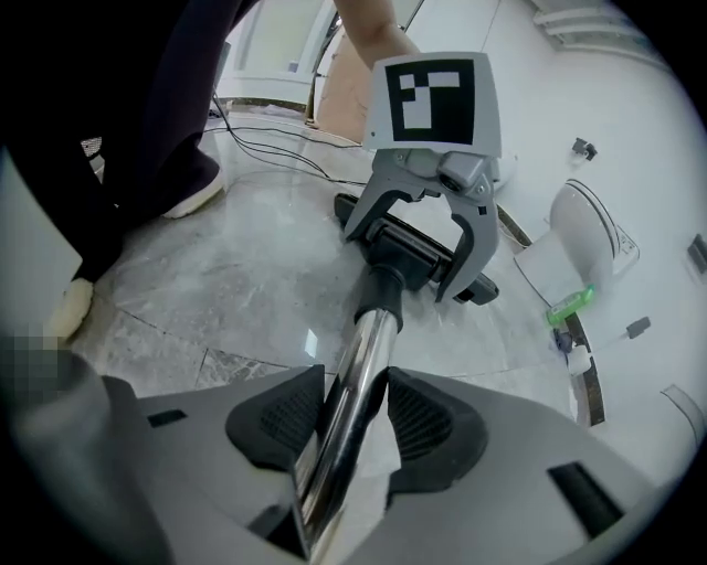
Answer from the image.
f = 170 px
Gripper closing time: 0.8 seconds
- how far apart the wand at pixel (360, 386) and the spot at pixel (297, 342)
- about 0.067 m
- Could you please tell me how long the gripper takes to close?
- 0.8 seconds
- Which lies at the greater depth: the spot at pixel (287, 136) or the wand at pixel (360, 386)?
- the spot at pixel (287, 136)
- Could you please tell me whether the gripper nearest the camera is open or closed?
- Closed around an object
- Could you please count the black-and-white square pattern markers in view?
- One marker
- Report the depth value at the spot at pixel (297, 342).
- about 0.135 m
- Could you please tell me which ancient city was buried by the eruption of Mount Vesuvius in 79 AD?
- The Roman city of Pompeii was buried by that eruption, as was nearby Herculaneum.
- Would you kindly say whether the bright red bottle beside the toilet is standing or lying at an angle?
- The bottle beside the toilet is actually bright green, not red.
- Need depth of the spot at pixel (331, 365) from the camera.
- about 0.134 m
